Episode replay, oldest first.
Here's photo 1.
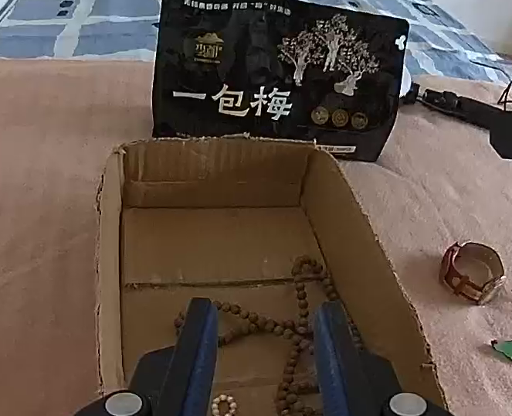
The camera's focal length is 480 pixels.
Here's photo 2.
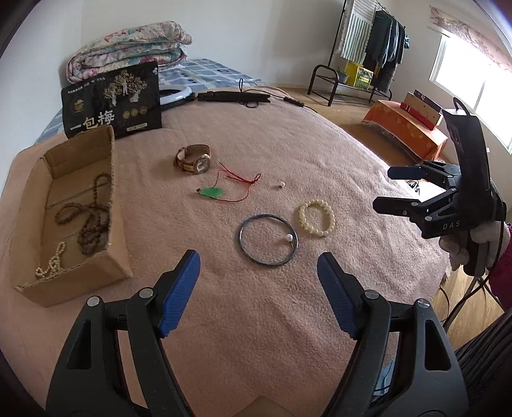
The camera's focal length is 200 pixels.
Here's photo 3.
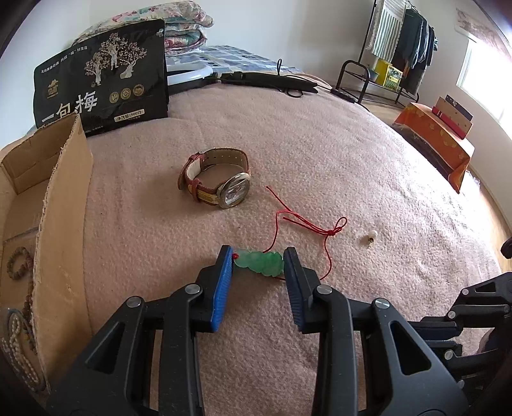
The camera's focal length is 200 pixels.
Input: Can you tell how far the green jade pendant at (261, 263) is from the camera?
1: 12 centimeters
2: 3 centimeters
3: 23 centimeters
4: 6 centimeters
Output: 1: 12 centimeters
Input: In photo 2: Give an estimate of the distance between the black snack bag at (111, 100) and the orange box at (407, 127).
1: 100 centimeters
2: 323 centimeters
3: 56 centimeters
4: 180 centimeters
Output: 4: 180 centimeters
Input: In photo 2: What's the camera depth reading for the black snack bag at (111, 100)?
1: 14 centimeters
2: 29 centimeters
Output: 2: 29 centimeters
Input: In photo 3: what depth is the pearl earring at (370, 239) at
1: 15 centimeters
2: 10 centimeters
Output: 1: 15 centimeters
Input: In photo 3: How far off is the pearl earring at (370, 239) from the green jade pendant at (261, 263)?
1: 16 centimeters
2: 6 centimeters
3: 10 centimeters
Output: 3: 10 centimeters
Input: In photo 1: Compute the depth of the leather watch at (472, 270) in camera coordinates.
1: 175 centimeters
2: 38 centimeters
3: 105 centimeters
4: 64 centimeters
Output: 2: 38 centimeters
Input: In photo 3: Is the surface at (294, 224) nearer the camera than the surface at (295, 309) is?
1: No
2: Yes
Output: 1: No
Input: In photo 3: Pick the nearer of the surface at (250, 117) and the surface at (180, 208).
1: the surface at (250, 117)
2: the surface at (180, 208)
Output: 2: the surface at (180, 208)
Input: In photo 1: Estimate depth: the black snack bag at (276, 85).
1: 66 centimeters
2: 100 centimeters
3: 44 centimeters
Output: 3: 44 centimeters
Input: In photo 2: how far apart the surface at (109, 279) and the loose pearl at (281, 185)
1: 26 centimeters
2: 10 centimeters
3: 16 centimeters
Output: 1: 26 centimeters
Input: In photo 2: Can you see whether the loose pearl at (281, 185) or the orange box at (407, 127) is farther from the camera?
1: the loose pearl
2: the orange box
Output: 2: the orange box
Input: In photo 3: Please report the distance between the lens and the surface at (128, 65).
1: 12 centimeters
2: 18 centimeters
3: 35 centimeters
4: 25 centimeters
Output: 2: 18 centimeters
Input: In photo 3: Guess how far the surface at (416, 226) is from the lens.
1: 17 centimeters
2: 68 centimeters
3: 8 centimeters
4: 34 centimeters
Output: 1: 17 centimeters
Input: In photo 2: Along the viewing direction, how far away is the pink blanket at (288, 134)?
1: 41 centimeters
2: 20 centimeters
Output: 1: 41 centimeters
